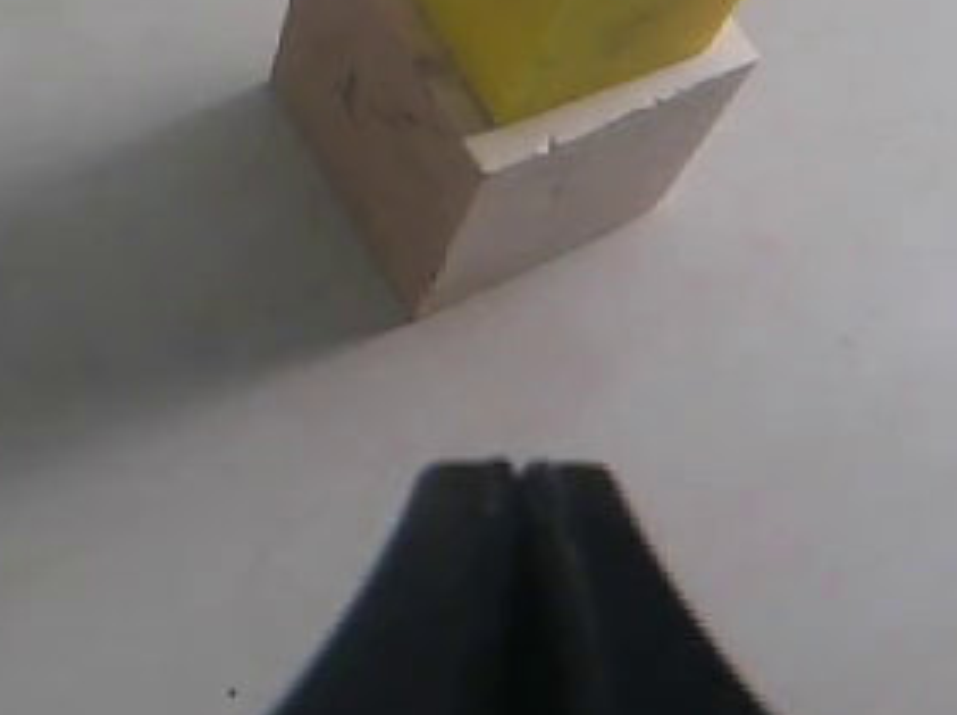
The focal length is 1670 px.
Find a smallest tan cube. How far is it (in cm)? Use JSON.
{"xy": [464, 202], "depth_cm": 37.3}
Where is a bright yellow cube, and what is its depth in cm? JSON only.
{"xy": [546, 22], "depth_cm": 33.5}
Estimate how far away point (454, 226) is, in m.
0.38
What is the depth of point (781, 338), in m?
0.45
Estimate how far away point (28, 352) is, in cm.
40.0
